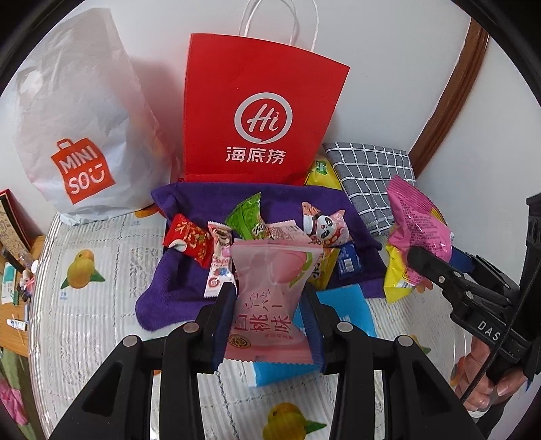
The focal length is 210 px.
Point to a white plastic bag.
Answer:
[74, 135]

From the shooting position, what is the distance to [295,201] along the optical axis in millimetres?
386

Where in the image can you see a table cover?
[94, 321]

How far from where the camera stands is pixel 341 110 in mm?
390

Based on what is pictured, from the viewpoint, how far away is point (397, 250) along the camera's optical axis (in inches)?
5.95

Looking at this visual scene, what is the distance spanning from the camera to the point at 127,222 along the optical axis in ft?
0.934

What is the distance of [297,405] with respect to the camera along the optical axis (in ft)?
0.601

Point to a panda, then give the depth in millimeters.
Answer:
(324, 224), 311 millimeters

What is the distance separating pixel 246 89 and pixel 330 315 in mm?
268

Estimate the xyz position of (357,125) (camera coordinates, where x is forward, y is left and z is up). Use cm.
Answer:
(43.1, -22.6, 27.3)

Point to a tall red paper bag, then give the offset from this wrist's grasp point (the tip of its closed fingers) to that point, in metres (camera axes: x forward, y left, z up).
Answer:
(260, 112), offset (0.123, 0.008, 0.206)

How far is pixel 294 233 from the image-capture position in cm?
31.7

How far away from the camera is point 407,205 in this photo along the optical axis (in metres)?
0.138

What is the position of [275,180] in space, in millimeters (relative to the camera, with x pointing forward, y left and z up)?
(366, -16, 99)

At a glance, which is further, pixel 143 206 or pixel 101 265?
pixel 143 206

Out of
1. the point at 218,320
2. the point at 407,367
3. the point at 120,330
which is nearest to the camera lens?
the point at 407,367

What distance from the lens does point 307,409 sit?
0.181 metres

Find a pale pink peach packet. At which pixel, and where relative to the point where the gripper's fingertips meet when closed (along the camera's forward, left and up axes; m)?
(270,297), offset (-0.021, -0.003, 0.001)

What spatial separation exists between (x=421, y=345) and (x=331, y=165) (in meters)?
0.416

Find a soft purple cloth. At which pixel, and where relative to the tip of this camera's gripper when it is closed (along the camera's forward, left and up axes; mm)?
(162, 291), offset (72, 114, -27)

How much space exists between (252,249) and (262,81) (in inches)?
9.18

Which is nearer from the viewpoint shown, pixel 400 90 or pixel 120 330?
pixel 120 330

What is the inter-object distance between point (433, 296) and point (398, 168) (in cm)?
36.4
